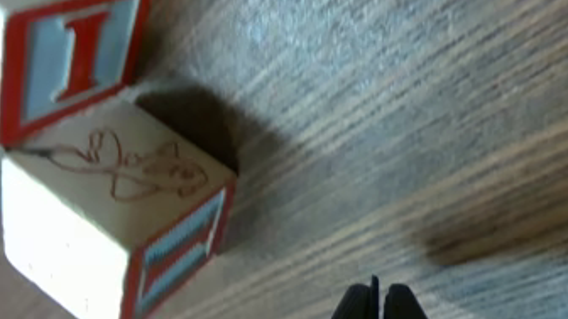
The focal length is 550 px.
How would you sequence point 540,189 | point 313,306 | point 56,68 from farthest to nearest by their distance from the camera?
point 313,306
point 56,68
point 540,189

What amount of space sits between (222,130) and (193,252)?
2.6 cm

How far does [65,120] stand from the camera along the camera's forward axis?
0.116m

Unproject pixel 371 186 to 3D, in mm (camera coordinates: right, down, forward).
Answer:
(16, 5, 101)

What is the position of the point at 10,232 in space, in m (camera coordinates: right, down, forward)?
(-0.051, 0.013, 0.117)

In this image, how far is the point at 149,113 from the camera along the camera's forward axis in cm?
12.5

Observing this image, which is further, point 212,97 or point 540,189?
point 212,97

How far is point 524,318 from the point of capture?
0.095m

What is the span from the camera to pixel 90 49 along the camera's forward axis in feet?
0.349

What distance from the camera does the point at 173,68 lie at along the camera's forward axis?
115 millimetres

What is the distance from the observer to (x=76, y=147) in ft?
0.365

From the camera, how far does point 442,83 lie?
83 millimetres

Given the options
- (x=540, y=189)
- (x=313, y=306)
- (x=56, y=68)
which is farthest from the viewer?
(x=313, y=306)

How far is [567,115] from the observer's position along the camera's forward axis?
74mm

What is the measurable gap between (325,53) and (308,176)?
0.026m

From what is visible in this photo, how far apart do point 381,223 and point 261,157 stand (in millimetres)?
28

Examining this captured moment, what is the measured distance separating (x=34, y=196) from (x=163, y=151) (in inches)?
0.93

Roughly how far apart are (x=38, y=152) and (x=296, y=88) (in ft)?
0.159

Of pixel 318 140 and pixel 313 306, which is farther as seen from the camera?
pixel 313 306

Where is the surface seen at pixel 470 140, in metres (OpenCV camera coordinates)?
(0.030, -0.003, 0.085)

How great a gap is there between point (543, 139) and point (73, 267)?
85mm

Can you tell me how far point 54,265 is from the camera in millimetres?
113
